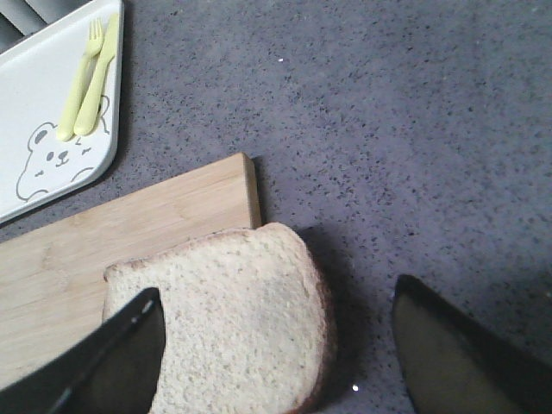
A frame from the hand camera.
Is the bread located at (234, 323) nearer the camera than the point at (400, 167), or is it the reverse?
The bread located at (234, 323).
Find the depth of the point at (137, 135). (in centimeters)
Roughly 37.7 centimeters.
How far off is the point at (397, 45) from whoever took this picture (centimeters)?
Roughly 30.4 centimeters.
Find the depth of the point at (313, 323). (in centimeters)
Roughly 20.4 centimeters.
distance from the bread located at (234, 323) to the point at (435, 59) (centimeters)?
Roughly 21.3 centimeters.
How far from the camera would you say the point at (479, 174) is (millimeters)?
Roughly 237 millimeters.
